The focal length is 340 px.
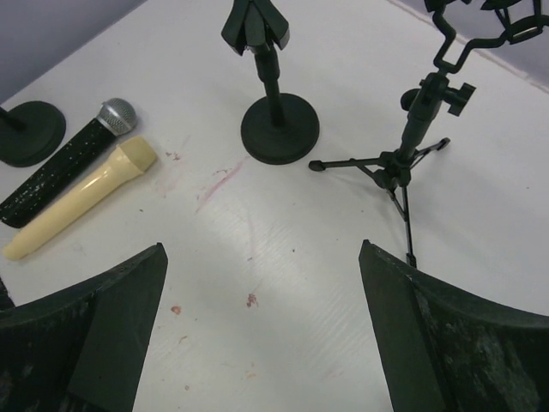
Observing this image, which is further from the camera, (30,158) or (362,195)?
(30,158)

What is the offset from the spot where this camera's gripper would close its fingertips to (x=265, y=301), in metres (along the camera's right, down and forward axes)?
(-0.007, 0.091, 0.248)

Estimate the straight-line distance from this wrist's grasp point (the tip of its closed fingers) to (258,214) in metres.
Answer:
0.29

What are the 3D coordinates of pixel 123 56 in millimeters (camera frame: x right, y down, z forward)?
(-262, -259, 571)

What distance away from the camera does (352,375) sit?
0.36 meters

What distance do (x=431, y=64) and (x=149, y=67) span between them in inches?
17.41

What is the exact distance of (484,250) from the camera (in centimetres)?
38.7

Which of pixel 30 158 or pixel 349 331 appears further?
pixel 30 158

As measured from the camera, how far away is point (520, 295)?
0.37 m

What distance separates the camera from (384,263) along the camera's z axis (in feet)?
0.38

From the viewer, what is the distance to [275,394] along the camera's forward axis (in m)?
0.36

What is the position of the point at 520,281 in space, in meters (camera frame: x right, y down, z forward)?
(0.271, 0.082, 0.370)

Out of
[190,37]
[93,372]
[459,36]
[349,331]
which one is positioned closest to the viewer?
[93,372]

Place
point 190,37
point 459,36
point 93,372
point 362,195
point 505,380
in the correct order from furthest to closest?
point 190,37
point 459,36
point 362,195
point 93,372
point 505,380

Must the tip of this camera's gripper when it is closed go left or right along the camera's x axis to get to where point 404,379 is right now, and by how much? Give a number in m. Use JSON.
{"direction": "right", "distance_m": 0.044}

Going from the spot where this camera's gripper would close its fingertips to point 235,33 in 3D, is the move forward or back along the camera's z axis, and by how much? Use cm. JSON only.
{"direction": "forward", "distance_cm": 11.3}

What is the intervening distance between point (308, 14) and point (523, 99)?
0.35 metres

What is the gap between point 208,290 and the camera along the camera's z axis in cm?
41.0

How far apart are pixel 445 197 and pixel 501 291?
121 millimetres

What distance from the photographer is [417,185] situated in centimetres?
42.4

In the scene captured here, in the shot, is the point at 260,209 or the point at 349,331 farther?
the point at 260,209

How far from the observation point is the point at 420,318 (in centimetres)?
8.9

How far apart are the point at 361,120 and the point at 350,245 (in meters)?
0.18

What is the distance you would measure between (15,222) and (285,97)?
40.9cm

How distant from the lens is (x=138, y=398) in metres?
0.38

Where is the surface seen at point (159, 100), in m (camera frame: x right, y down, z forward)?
(-0.185, -0.168, 0.525)

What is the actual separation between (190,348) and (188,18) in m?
0.53
